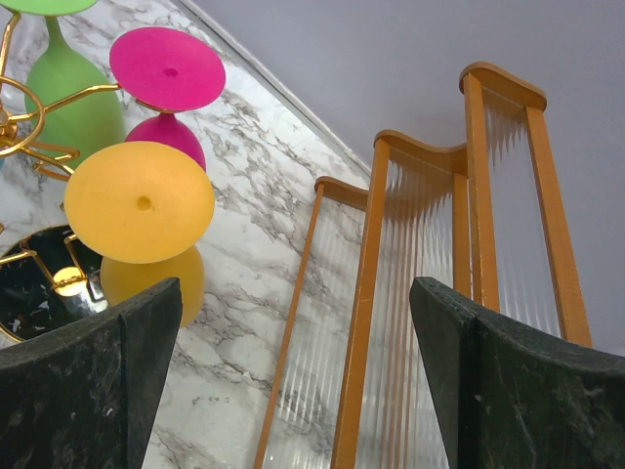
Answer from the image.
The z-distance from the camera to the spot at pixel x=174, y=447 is 16.5 inches.
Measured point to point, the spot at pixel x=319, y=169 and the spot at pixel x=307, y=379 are 14.0 inches apart.
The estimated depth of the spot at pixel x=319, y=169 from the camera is 26.9 inches.
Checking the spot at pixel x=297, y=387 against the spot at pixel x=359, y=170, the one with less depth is the spot at pixel x=297, y=387.
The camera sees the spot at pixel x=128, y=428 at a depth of 4.1 inches.
